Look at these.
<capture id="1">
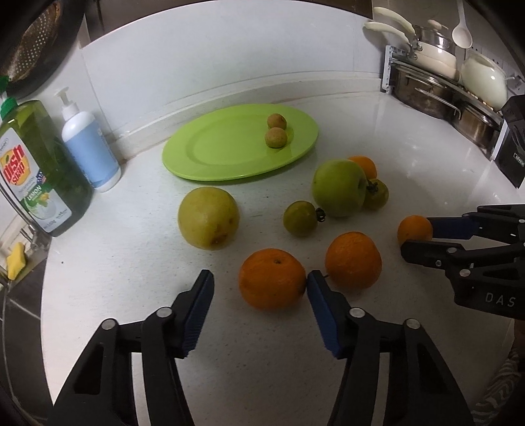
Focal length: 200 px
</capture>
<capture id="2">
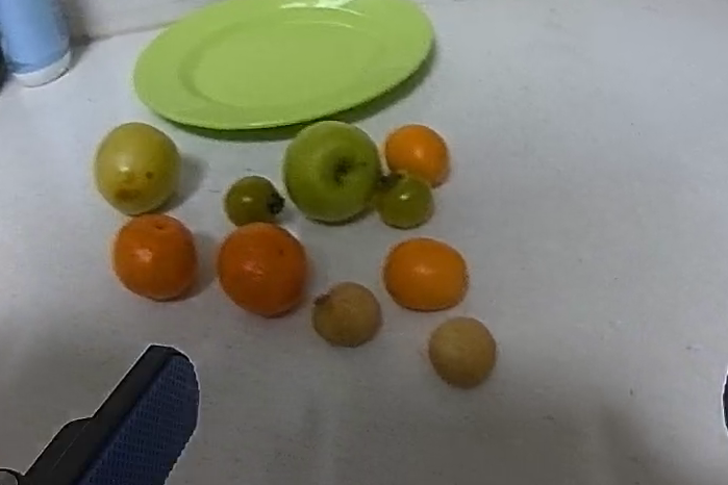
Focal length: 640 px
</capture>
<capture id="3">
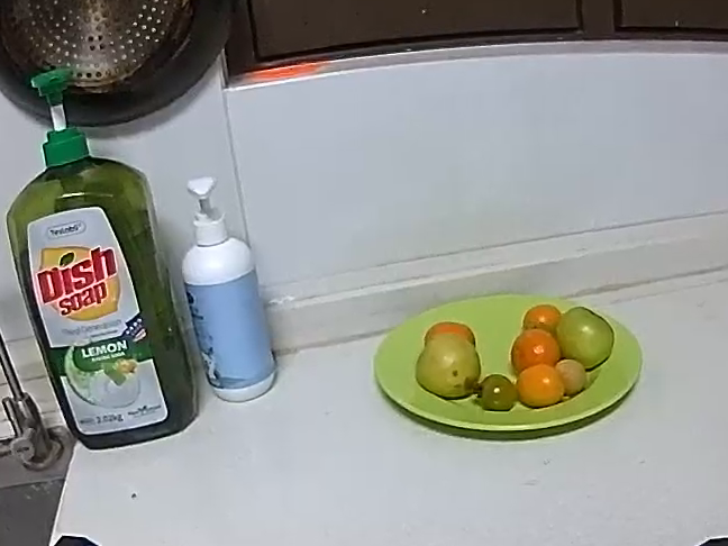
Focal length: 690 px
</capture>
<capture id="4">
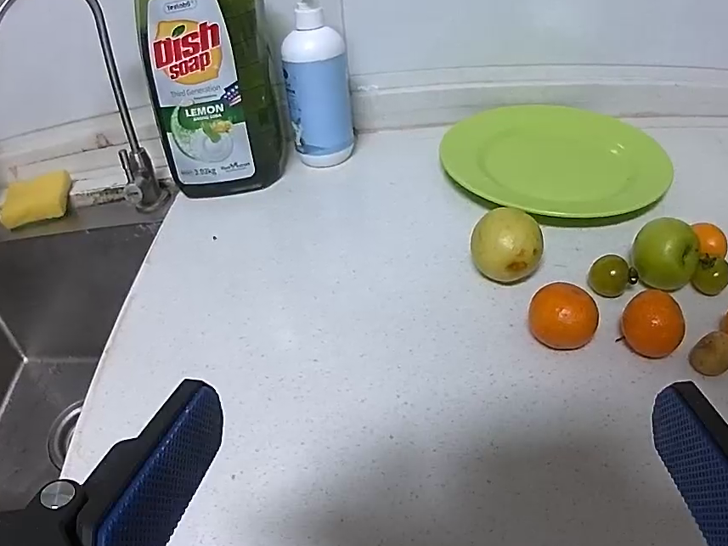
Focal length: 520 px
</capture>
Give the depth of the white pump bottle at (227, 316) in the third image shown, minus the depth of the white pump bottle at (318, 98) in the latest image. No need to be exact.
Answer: 8 cm
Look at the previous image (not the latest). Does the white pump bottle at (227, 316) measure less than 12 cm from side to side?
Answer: Yes
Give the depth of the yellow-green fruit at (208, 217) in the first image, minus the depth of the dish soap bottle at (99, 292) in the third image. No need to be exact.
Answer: -33 cm
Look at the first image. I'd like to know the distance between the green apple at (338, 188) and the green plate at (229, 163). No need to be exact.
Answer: About 14 cm
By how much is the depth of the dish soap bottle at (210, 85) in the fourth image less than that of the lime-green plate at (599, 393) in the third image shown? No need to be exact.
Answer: 11 cm
